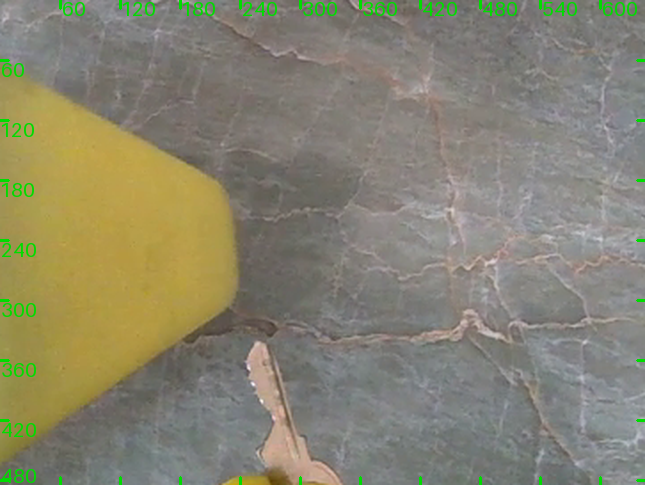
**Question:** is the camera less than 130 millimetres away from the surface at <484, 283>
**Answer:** No.

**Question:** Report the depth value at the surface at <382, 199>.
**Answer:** About 198 millimetres.

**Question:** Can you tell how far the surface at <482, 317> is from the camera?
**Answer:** Approximately 186 millimetres.

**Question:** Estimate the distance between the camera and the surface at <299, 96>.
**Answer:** Maybe 209 millimetres.

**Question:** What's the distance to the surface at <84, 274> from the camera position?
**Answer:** The depth is 64 millimetres.

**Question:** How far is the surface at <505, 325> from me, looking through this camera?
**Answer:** Somewhere near 184 millimetres.

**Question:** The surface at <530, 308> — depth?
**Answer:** It's 183 millimetres away.

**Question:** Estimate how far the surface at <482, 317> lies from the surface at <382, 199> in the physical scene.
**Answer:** I get 42 millimetres.

